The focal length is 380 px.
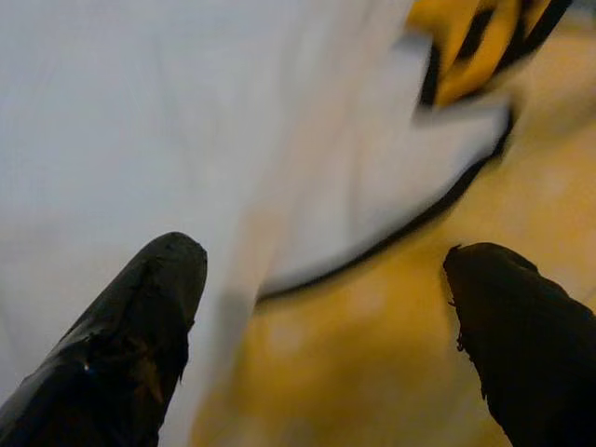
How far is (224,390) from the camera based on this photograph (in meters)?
0.131

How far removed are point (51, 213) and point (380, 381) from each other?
14.3 cm

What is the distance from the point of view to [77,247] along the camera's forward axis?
150 millimetres

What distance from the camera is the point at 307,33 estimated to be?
0.200 meters

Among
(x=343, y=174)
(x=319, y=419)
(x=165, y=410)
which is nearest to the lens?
(x=165, y=410)

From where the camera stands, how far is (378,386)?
122mm

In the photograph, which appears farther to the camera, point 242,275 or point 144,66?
point 144,66

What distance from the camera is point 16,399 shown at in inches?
2.17

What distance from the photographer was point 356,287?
0.138 meters

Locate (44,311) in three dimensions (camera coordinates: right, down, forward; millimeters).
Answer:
(-96, 35, 144)

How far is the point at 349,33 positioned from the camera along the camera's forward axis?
20.0 cm

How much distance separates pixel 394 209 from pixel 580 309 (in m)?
0.087

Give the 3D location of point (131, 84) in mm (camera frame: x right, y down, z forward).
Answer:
(-80, -65, 184)

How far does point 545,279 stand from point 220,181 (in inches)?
4.82

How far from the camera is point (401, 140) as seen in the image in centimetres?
16.7

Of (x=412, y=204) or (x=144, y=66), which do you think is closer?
(x=412, y=204)

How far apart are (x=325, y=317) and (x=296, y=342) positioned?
13 millimetres

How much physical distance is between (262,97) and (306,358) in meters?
0.119

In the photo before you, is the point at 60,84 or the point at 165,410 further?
the point at 60,84

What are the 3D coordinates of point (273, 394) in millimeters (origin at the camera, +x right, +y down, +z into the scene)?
(-8, 60, 130)

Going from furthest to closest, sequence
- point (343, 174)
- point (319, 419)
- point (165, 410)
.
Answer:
point (343, 174) > point (319, 419) > point (165, 410)

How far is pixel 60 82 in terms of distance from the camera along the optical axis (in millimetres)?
184

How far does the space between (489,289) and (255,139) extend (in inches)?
4.68
